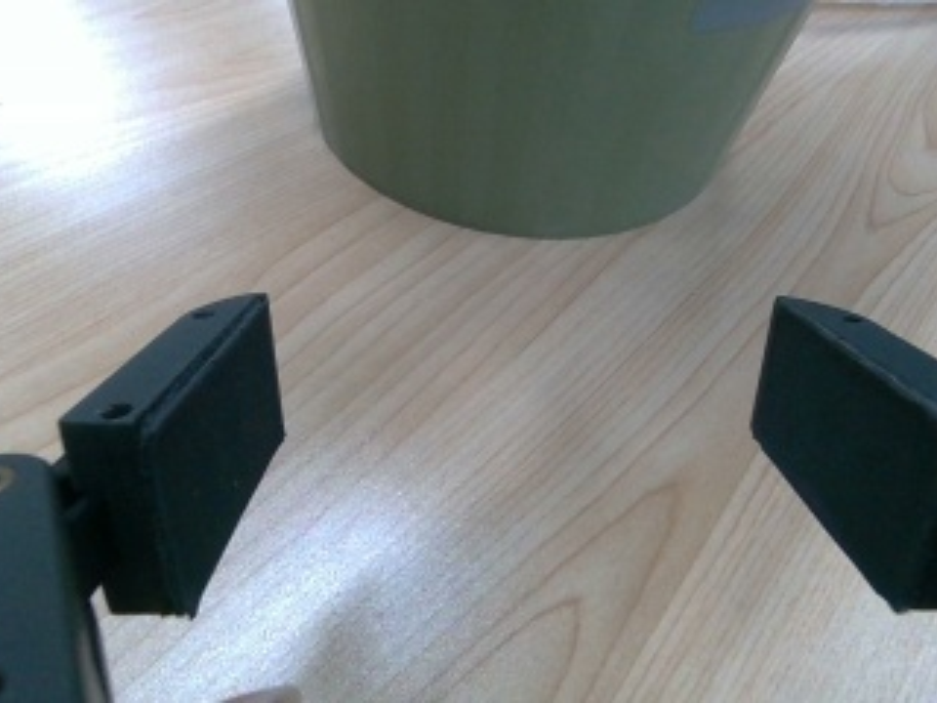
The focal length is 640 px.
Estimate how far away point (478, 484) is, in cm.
15.6
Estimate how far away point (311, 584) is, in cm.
13.8
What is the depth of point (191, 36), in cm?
26.8
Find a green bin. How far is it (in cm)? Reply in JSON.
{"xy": [537, 118], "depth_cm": 17.2}
